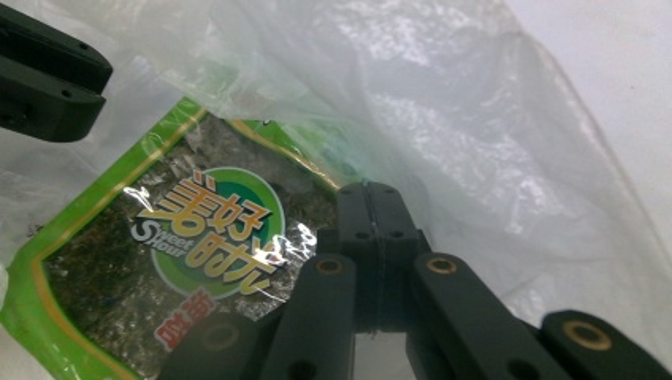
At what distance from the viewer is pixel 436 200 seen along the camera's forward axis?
12.6 centimetres

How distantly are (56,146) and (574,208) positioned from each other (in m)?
0.229

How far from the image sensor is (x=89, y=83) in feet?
0.474

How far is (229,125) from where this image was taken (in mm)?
144

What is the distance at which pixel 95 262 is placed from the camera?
0.410 ft

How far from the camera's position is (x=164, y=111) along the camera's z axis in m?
0.169

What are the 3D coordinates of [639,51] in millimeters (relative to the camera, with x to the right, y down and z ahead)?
(149, -68, 168)

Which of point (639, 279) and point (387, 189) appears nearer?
point (387, 189)

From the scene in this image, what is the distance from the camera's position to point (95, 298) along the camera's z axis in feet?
0.393

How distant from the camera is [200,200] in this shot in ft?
0.441

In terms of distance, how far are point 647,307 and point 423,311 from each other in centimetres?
11.6

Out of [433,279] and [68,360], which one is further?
[68,360]

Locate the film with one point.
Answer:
[474,143]

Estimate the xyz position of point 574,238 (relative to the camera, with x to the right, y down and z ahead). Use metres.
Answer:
(0.086, 0.018, 0.123)

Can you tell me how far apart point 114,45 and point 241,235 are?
0.472 feet

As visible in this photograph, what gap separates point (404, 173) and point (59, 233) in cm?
13.3

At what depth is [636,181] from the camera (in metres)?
0.146

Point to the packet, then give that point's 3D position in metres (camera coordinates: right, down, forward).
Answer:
[159,254], at (-0.065, 0.024, 0.127)

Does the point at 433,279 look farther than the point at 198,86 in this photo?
No
